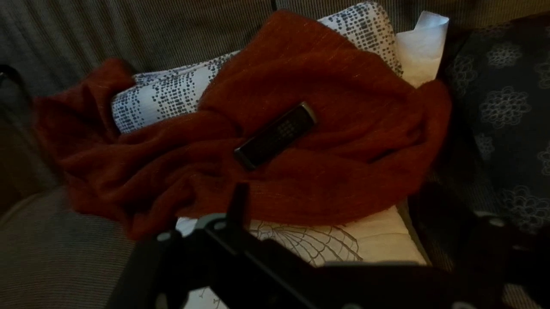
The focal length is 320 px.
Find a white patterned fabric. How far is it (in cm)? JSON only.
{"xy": [163, 97], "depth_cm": 59.7}
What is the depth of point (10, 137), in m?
0.82
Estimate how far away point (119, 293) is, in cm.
8.4
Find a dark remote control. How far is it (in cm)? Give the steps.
Pixel: (266, 145)
Edges: (241, 163), (312, 111)
Apparent size = √((312 − 241)² + (163 − 111)²) = 88 px
True size ≈ 15.5 cm
Distance from the camera = focal length × true size ÷ apparent size = 320 × 15.5 ÷ 88 = 56.4 cm
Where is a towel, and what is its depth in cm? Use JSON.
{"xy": [157, 174], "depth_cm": 57.7}
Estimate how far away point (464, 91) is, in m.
0.61
